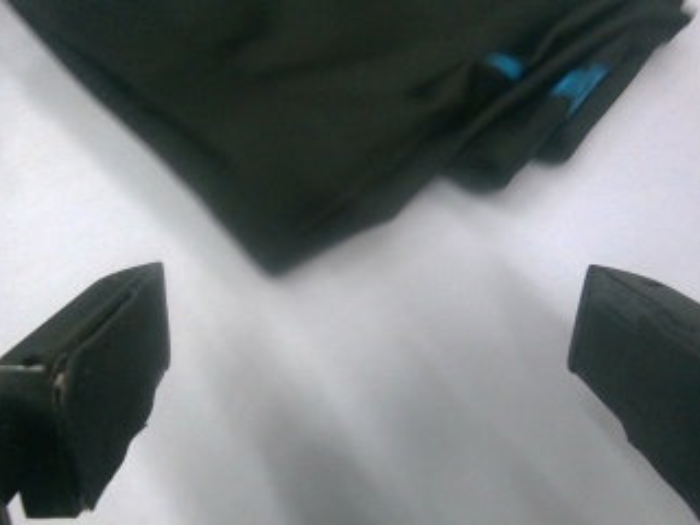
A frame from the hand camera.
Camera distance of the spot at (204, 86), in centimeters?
It's 17.6cm away.
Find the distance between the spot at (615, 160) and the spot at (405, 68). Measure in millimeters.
approx 83mm
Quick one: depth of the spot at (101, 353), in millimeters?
66mm, roughly.
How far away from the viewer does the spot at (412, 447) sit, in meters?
Estimated at 0.125m.
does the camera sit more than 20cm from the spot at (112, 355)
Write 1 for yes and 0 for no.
0
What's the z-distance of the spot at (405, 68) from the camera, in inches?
Depth: 7.1in.
